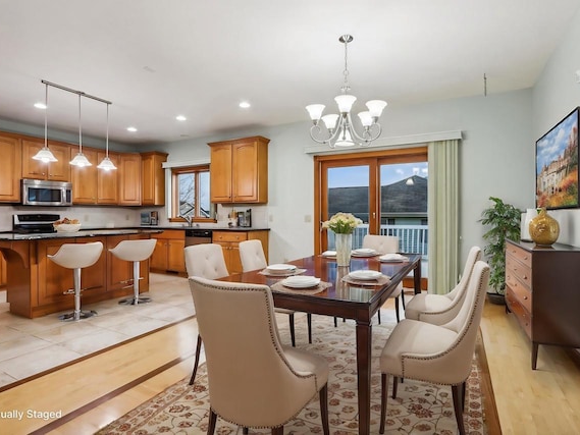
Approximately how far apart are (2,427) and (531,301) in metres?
3.38

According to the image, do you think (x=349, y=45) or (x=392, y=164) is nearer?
(x=349, y=45)

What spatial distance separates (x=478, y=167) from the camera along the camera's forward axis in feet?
14.0

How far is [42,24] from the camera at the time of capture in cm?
271

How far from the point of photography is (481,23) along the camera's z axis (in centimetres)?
267

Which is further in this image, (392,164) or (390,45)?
(392,164)

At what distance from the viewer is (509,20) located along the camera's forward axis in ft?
8.64

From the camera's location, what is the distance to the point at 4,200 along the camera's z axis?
17.0 ft

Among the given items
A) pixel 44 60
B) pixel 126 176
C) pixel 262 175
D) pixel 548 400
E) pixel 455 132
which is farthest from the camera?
pixel 126 176

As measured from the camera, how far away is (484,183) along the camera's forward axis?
4252 millimetres

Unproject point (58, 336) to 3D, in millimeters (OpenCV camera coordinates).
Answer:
(-2096, 1081, 3105)

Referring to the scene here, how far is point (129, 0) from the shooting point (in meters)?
2.40

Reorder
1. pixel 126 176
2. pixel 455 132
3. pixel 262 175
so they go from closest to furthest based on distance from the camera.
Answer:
pixel 455 132 < pixel 262 175 < pixel 126 176

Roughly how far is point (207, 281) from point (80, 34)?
275 cm

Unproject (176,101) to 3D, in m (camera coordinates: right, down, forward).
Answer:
(-1.50, -1.54, 4.52)

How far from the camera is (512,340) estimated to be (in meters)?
2.99

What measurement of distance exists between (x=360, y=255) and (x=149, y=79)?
9.81ft

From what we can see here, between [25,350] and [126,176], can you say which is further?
[126,176]

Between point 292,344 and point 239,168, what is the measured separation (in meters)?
3.50

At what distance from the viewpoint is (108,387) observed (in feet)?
7.27

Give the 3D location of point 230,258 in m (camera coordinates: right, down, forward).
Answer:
(-0.95, 0.66, 5.50)

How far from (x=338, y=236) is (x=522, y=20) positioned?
7.32 feet

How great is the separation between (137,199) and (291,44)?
5.10 meters
